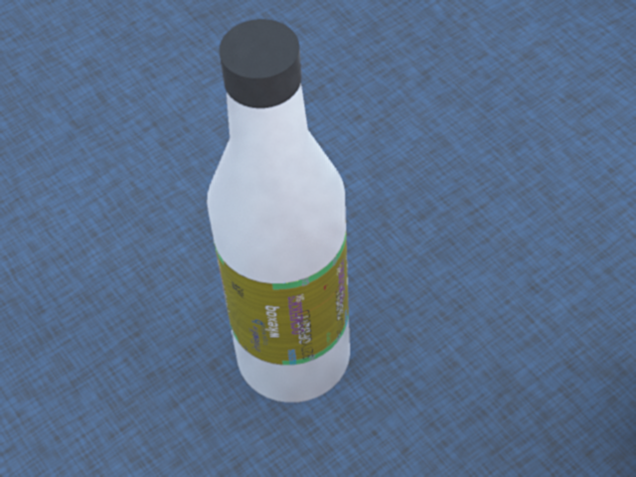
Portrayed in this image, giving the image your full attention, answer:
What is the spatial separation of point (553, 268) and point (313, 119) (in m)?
0.172

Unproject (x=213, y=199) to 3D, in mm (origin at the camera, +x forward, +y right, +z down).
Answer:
(512, -45, -17)

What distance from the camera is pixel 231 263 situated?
1.725ft

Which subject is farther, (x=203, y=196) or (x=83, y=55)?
(x=83, y=55)

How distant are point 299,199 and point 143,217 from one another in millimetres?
218

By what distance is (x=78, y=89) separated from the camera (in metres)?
0.746

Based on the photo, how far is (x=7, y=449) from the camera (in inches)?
23.98

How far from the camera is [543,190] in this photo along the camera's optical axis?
68.9 cm

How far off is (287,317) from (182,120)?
222 millimetres

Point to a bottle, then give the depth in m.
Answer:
(278,223), 0.495 m

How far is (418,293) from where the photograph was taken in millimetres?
652

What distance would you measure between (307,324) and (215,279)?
0.391 feet

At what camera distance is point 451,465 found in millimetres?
595

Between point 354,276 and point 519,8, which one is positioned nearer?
point 354,276

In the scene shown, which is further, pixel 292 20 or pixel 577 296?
pixel 292 20

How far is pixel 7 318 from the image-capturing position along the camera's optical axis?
0.653 metres

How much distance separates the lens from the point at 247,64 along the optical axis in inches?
17.34

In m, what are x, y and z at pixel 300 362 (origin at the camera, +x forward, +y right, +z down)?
(0.584, -0.008, 0.060)
